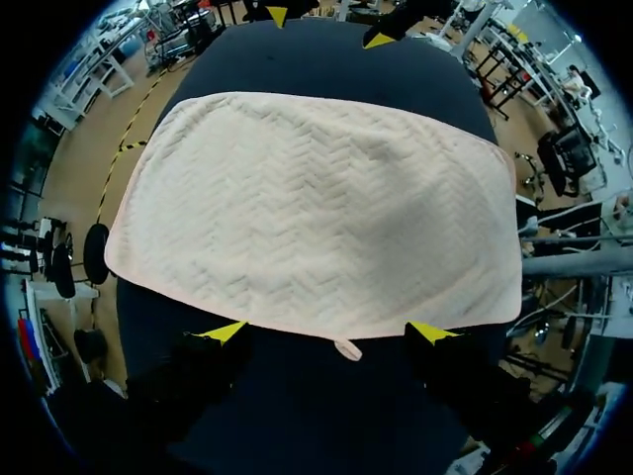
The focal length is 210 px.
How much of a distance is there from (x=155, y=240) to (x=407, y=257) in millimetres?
328

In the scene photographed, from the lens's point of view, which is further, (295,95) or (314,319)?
(295,95)

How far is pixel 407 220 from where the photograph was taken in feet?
0.809

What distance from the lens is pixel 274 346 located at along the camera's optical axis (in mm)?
220

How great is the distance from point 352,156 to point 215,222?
0.188 meters

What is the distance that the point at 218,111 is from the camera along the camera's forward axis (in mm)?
241

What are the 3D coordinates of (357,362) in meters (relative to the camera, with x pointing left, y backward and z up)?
(-0.040, -0.225, -0.143)

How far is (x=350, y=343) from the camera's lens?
0.716ft

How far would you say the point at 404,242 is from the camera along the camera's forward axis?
24.3 centimetres

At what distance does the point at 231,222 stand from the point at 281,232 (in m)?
0.061

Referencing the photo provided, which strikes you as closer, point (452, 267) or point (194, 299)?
point (194, 299)

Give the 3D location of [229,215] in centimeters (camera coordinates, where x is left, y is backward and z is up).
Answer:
(11.1, -22.8, 3.5)

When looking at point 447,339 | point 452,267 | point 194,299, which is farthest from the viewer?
point 452,267

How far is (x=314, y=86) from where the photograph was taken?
264mm

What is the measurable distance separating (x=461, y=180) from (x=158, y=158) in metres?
0.467

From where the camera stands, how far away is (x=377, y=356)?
0.228 m

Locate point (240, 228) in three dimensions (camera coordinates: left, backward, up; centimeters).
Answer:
(9.6, -22.7, 2.0)

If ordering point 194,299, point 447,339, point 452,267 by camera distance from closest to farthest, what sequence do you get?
point 447,339
point 194,299
point 452,267

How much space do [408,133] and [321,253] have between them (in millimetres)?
219

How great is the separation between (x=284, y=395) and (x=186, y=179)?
309 mm

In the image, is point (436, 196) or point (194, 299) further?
point (436, 196)

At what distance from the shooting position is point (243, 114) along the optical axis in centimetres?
24.3

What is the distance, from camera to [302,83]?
264 mm
